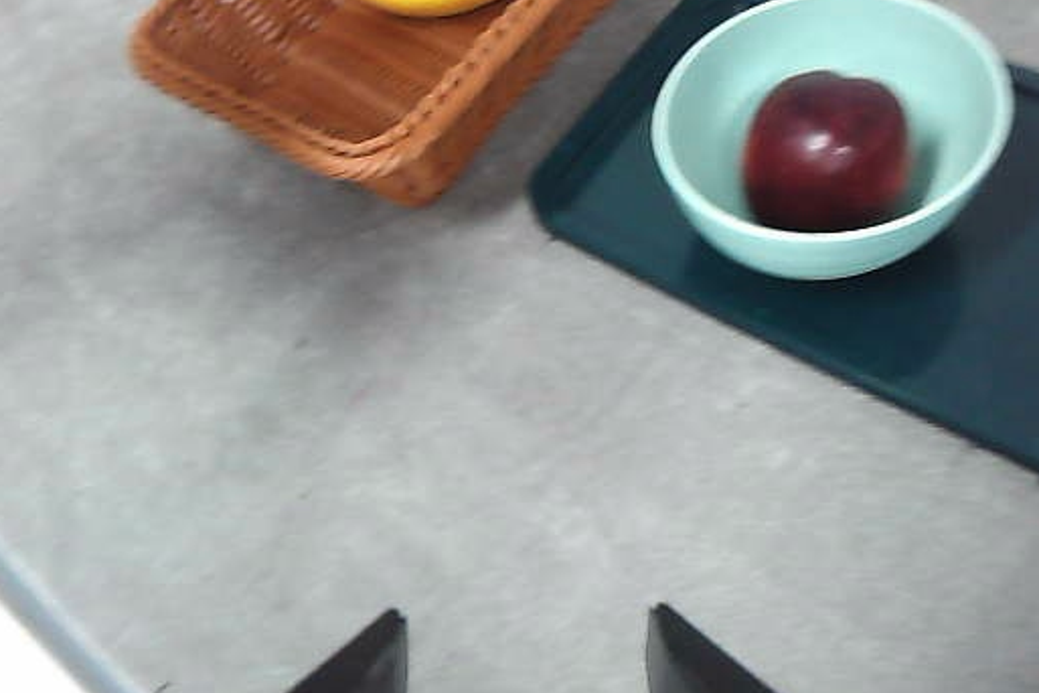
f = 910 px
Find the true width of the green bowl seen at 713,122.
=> About 121mm, judging by the image.
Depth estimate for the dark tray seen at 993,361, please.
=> Around 330mm.
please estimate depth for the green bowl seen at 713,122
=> The depth is 370mm.
